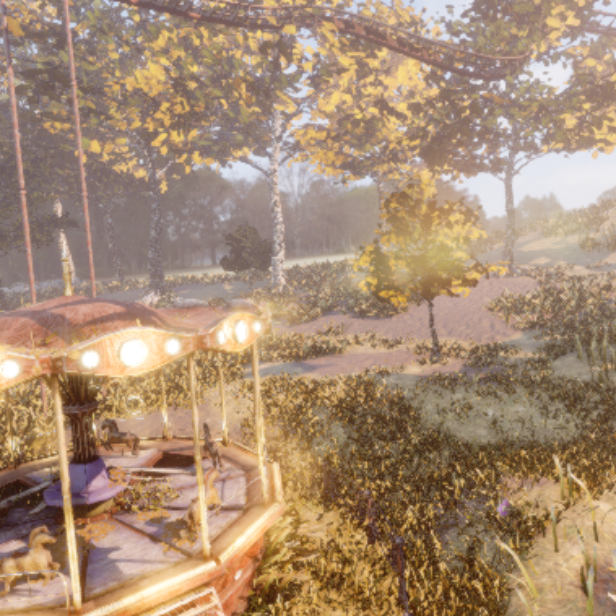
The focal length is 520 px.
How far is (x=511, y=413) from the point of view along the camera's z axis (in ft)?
52.4

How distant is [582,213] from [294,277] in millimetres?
27523

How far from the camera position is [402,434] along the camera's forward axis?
15.9m

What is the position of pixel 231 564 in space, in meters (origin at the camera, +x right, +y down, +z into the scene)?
(-1.21, 4.08, 8.37)

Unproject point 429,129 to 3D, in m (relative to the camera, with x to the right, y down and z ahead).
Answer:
(11.99, -17.59, 50.70)

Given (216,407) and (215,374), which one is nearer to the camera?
(216,407)

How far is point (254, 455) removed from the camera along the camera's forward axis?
12.8 metres

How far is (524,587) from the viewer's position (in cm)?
908

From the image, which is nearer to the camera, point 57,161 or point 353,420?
point 353,420

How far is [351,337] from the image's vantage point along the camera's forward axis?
2952 centimetres

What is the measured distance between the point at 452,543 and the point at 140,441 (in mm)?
8545

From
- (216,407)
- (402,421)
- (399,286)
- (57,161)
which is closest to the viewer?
(402,421)

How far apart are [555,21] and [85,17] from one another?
3214 centimetres

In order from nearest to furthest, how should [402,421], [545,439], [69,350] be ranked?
[69,350] → [545,439] → [402,421]

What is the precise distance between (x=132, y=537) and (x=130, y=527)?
1.52 ft

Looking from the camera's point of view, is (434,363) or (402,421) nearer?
(402,421)

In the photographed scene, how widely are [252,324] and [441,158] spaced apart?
108 feet

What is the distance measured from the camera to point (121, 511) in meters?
10.5

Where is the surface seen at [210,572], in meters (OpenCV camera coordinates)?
(-1.48, 4.03, 8.03)

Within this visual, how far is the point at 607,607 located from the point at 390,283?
51.0 ft

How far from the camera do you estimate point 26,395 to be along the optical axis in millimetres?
19053

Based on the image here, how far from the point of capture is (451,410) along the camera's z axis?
1678cm

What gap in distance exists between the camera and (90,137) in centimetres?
5384
